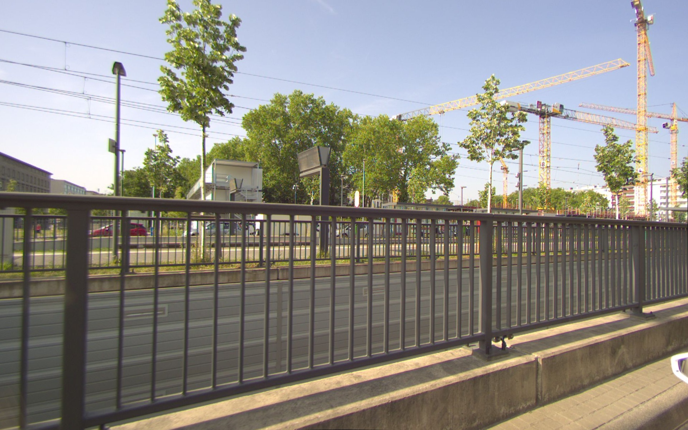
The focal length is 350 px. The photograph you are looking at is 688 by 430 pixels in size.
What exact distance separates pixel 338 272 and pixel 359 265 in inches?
23.4

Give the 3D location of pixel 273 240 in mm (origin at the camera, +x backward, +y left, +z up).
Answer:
(-20224, 4174, -1277)

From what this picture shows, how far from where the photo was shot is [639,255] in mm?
3978

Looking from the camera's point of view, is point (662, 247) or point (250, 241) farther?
point (250, 241)

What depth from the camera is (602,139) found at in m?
18.7

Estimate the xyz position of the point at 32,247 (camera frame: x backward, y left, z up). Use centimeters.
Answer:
(-1490, 1327, -120)

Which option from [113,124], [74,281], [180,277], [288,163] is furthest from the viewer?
[288,163]

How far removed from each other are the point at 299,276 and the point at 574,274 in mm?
5617

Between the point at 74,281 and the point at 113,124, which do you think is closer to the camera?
the point at 74,281

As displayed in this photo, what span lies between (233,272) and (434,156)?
151 ft

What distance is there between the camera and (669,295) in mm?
4303

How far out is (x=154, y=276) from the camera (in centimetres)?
647

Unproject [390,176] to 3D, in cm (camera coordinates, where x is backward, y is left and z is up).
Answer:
(-4994, -620, 554)

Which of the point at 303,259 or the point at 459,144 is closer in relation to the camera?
the point at 303,259

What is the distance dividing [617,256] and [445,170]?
50490mm

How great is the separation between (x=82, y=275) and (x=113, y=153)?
349 centimetres

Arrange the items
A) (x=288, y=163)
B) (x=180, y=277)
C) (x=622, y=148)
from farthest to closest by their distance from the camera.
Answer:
(x=288, y=163) > (x=622, y=148) > (x=180, y=277)

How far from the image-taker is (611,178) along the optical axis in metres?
17.8

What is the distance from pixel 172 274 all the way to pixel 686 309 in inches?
302

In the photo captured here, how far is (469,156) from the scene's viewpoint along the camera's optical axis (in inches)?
549

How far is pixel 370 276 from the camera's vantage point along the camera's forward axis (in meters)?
8.84

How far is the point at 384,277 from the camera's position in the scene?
29.6ft

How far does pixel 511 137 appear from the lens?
12348 mm
